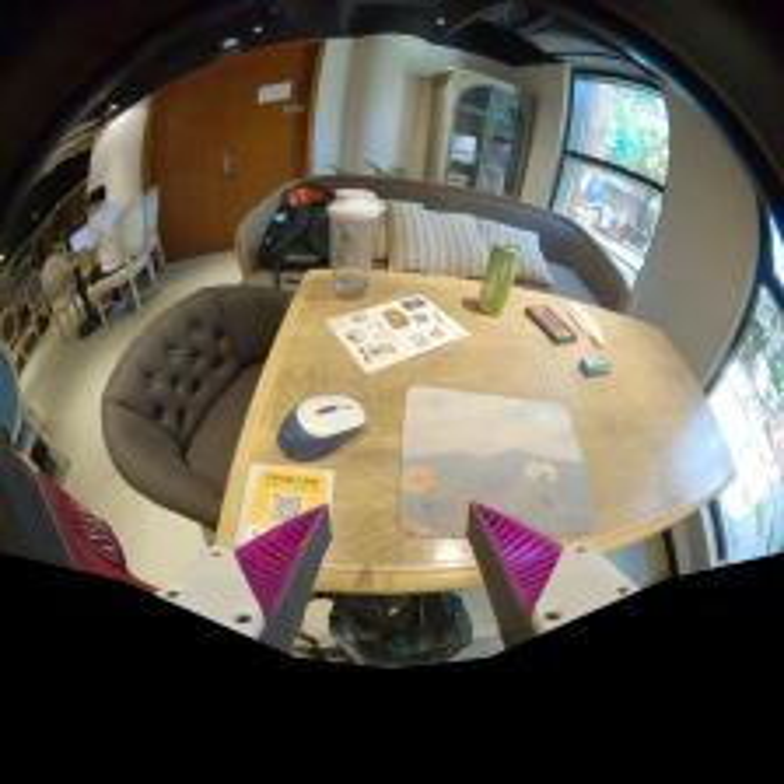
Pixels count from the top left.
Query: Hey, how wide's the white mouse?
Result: Just about 6.2 cm.
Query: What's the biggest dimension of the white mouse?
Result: I'd put the white mouse at 10.6 cm.
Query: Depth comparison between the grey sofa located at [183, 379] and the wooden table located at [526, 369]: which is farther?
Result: The grey sofa, it's more distant.
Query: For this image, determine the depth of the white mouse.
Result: Depth: 35.5 cm.
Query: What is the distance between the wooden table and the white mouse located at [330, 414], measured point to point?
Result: Approximately 33.8 cm.
